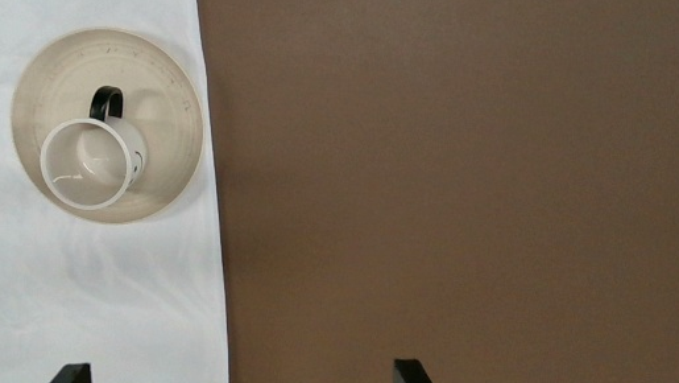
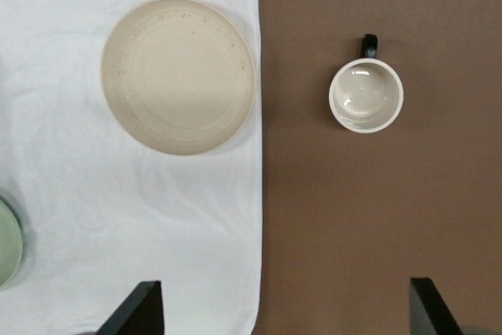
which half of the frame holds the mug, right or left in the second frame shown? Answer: right
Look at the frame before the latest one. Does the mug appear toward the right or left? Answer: left
